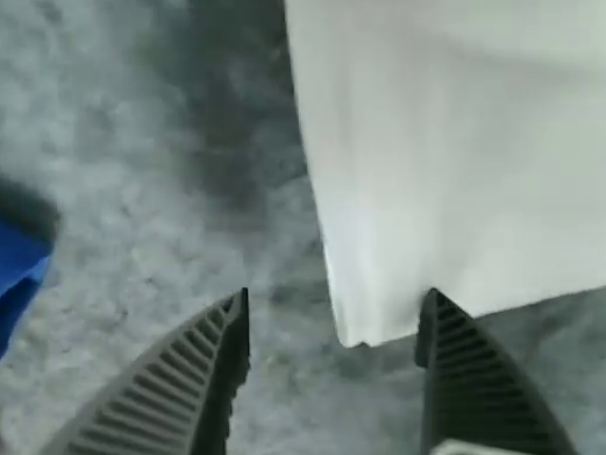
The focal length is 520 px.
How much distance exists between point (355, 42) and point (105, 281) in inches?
3.37

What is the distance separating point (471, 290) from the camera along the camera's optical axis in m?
0.149

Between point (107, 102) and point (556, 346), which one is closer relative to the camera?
point (107, 102)

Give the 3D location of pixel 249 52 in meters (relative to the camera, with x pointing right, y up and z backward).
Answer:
(-0.011, 0.036, -0.107)

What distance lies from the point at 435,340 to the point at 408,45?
6.1 centimetres

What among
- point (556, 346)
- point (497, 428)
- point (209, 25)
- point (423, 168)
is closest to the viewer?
point (497, 428)

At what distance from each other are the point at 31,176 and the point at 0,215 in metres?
0.014

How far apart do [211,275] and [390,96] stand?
0.210 feet

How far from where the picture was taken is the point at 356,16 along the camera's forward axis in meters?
0.105

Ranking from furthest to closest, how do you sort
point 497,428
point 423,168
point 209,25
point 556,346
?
point 556,346 → point 423,168 → point 209,25 → point 497,428

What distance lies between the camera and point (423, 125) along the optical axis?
0.120 m

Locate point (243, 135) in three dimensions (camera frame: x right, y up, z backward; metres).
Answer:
(-0.013, 0.021, -0.117)

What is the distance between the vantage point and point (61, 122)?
112 millimetres

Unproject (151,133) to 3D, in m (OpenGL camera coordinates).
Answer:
(-0.033, 0.021, -0.115)

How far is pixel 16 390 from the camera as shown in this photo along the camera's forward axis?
0.155 metres

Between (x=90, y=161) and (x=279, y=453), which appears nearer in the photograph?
(x=90, y=161)

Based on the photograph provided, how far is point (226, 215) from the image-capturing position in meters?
0.128

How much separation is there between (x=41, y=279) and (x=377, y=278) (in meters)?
0.086

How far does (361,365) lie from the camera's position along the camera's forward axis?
6.29 inches

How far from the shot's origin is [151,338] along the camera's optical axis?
0.148 metres

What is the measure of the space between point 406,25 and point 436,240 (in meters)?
0.056

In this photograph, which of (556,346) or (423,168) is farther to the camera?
(556,346)

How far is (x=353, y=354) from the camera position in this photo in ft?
0.515
